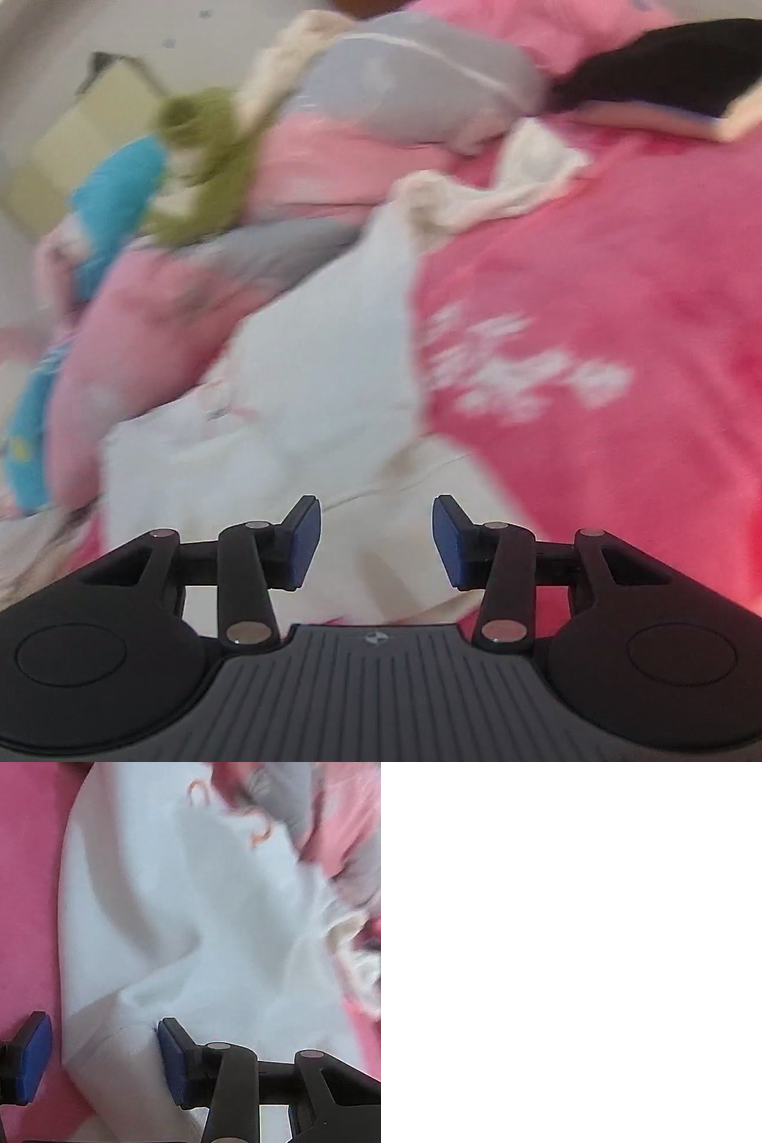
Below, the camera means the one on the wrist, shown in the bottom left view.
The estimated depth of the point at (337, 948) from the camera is 619 mm.
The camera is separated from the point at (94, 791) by 218 mm.
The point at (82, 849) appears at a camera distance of 200 mm.
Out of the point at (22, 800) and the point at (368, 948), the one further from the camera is the point at (368, 948).
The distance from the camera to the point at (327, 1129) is 70 mm.
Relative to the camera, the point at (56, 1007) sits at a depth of 157 mm.
